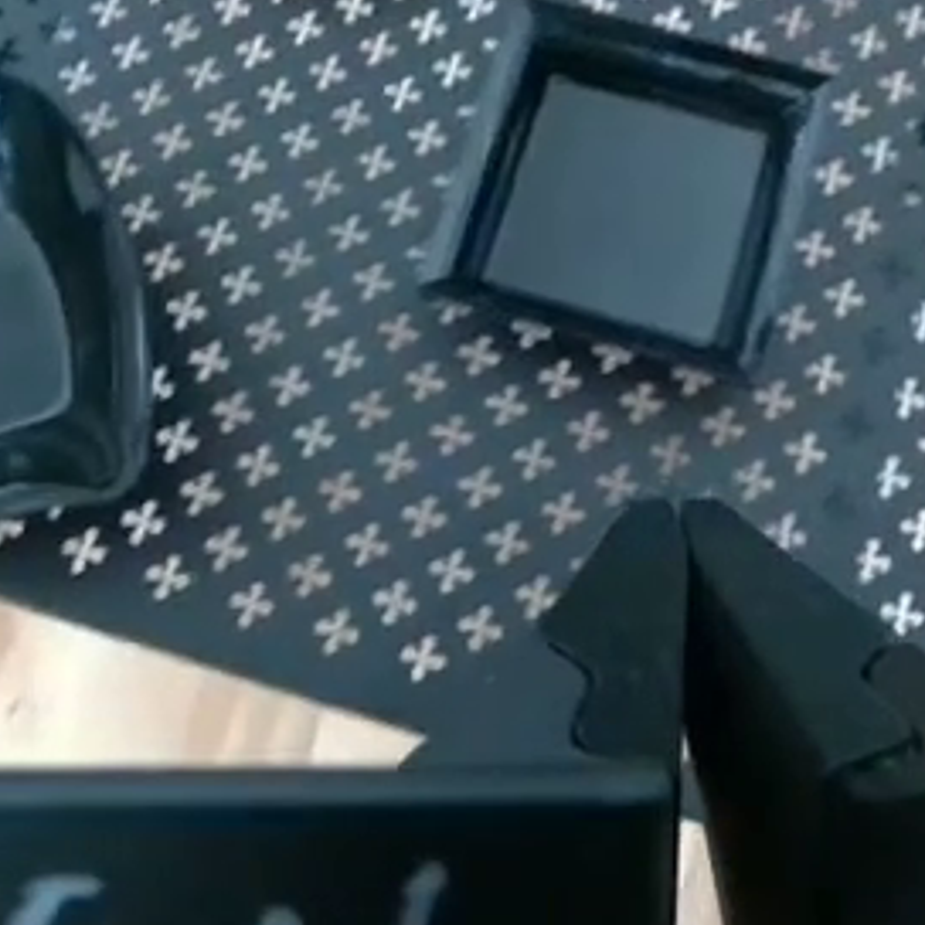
**Question:** For my lab report, what is the width of the square mini plate at [617, 236] (cm)? Answer in a sentence.
**Answer:** It's about 6.0 centimetres across.

